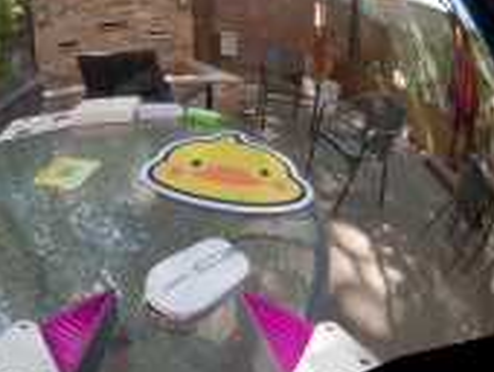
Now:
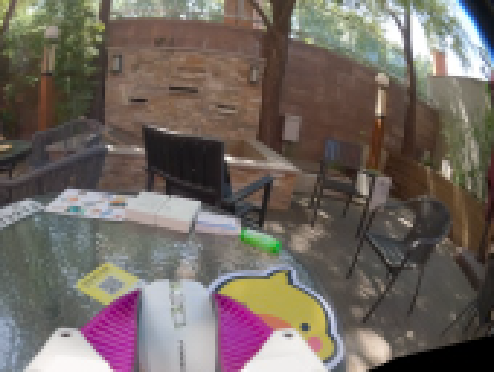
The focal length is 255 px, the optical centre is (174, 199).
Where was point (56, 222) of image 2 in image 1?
[7, 147]
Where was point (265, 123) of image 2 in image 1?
[201, 42]
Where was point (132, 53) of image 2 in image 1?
[56, 2]
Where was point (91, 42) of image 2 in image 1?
[15, 2]
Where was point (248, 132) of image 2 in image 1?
[184, 53]
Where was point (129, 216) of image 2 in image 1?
[73, 121]
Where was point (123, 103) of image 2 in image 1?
[54, 50]
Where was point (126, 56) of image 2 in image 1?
[51, 6]
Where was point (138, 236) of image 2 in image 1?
[85, 134]
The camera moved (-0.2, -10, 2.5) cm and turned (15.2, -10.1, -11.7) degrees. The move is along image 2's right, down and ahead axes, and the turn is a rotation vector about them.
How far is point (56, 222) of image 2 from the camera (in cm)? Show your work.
Same point in image 1: (7, 147)
Lens distortion: too large to triangulate
Depth ≈ 53.2 cm
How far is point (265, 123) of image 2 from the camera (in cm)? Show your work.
Same point in image 1: (201, 42)
Lens distortion: too large to triangulate
Depth ≈ 379.5 cm
